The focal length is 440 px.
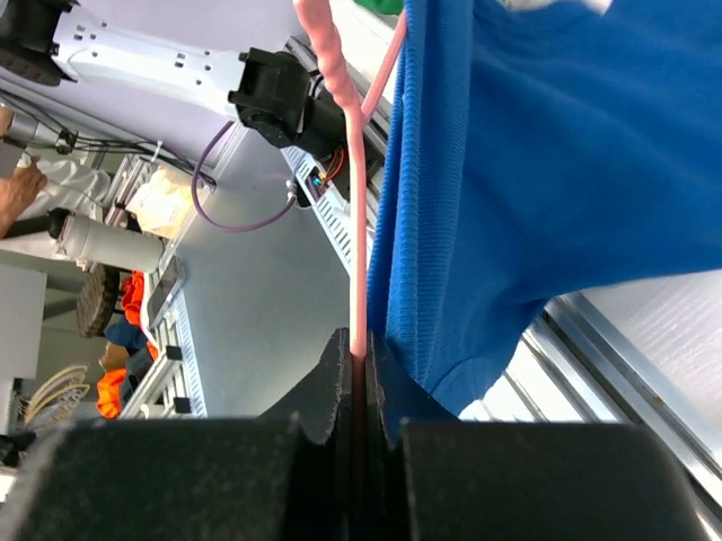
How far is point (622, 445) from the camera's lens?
0.03 metres

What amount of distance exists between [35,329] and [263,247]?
2.21 m

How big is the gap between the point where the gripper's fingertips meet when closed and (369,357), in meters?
0.04

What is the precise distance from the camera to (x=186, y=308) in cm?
80.2

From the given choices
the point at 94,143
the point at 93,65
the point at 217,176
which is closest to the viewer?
the point at 93,65

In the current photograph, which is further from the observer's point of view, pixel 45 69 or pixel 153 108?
pixel 153 108

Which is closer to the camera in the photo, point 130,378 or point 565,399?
point 565,399

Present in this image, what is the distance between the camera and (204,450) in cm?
3.2

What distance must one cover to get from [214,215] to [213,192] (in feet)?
0.19

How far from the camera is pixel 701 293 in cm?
27.6

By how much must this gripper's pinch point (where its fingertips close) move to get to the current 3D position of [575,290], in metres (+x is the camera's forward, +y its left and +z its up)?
(0.175, -0.157, 0.008)

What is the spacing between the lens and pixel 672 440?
26.9cm

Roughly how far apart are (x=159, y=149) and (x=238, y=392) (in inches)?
18.32

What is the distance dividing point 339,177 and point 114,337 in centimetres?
133.2

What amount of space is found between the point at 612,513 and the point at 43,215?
1.55m

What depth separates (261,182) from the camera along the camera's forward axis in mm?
715

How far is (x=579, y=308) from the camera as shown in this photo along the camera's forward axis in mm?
327

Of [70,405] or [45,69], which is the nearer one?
[45,69]

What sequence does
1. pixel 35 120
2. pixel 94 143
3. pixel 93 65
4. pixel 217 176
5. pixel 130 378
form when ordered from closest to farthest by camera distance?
pixel 93 65 → pixel 35 120 → pixel 94 143 → pixel 217 176 → pixel 130 378

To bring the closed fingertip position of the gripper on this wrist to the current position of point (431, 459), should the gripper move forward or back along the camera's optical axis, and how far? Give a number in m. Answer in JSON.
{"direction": "back", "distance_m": 0.117}

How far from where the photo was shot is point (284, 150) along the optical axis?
0.68m

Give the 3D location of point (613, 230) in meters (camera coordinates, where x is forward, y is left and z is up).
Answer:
(0.313, -0.177, 0.032)

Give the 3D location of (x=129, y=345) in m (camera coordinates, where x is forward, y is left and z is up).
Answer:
(1.507, 0.812, -0.241)

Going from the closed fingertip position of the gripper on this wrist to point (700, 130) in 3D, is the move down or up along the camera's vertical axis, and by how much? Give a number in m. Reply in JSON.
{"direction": "up", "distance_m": 0.117}

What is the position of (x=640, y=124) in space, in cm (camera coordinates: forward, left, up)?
(31.8, -20.0, 11.0)

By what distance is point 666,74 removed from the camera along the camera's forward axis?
31.9 cm

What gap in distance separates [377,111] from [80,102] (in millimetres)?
495
